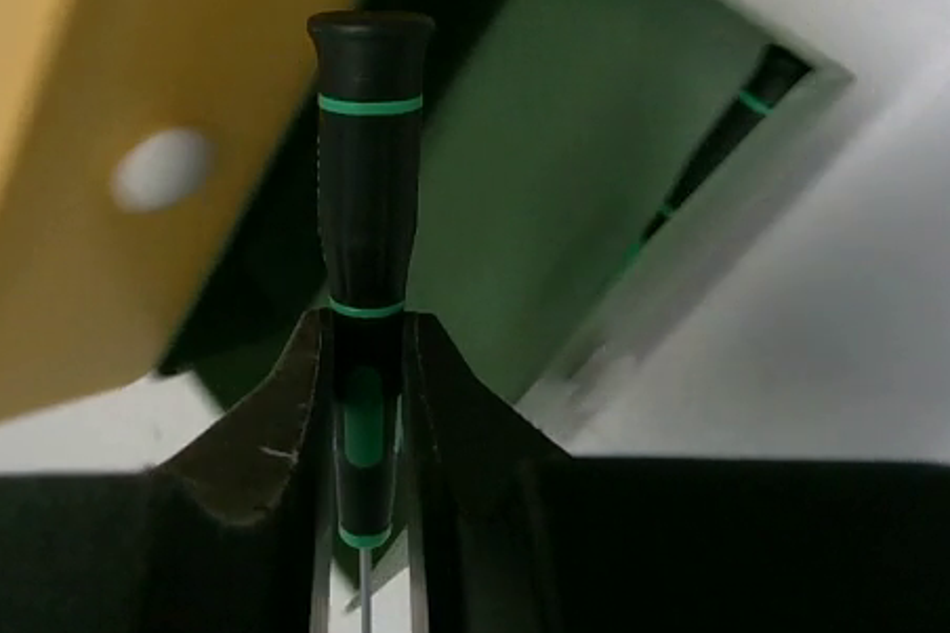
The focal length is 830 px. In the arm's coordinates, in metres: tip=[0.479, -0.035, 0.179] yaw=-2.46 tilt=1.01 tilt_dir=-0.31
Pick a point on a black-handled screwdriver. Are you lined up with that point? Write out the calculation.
Black-handled screwdriver: pixel (373, 51)
Spot straight below the gripper: (724, 241)
Error right in the picture ≈ 0.024 m (as if seen from straight overhead; perspective puts the point's pixel left of the landing spot)
Error up in the picture ≈ 0.045 m
Picture right, in the arm's axes = (cos(yaw), sin(yaw)) = (cos(-2.46), sin(-2.46)) = (-0.777, -0.630)
Picture up, in the arm's axes = (-sin(yaw), cos(yaw)) = (0.630, -0.777)
Move = error right × picture right + error up × picture up = 0.024 × (-0.777, -0.630) + 0.045 × (0.630, -0.777) = (0.010, -0.050) m
New position = tip + move = (0.479, -0.035) + (0.010, -0.050) = (0.489, -0.085) m
Distance to move = √(0.010² + (-0.050)²) = 0.051 m
Lined up (within 0.02 m)? 0.051 ≥ 0.02, so no
